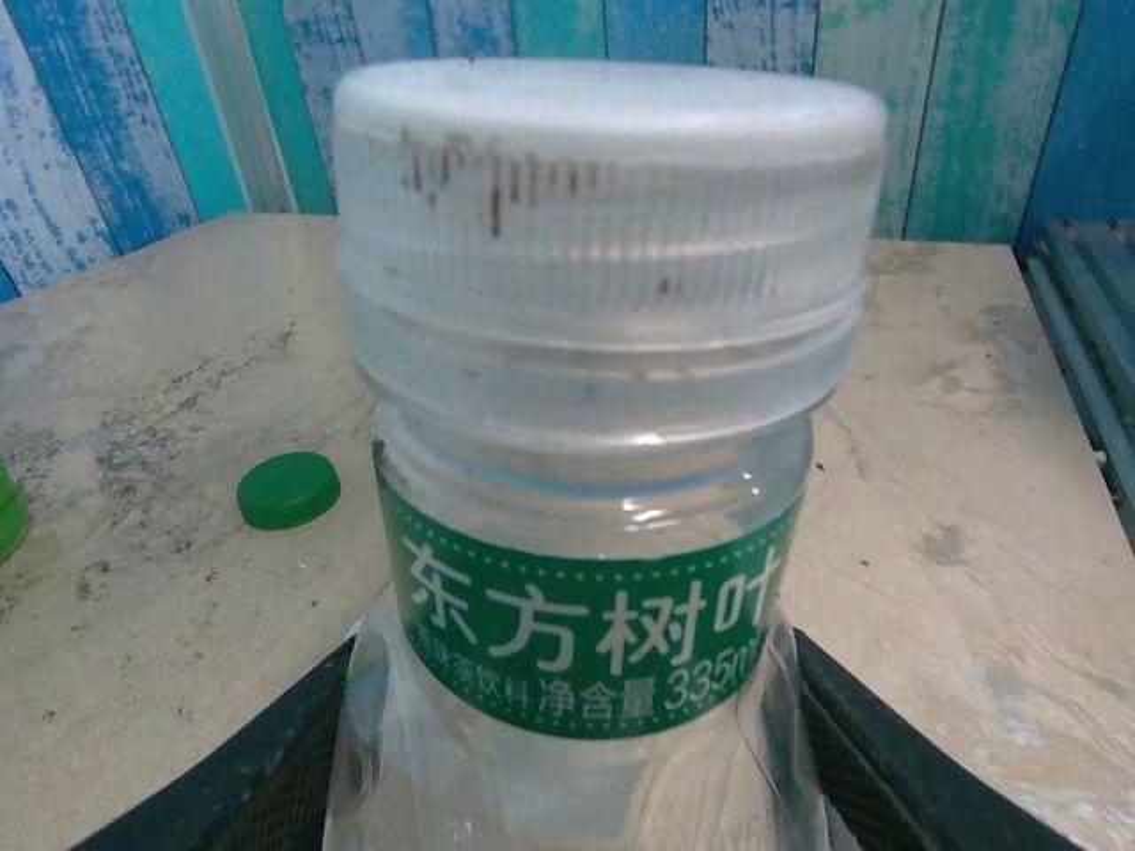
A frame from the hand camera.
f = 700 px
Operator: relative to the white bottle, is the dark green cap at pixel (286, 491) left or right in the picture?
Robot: left
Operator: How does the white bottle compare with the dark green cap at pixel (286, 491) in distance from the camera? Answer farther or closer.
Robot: closer
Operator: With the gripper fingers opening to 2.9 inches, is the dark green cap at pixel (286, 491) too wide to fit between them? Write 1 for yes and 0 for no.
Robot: 0
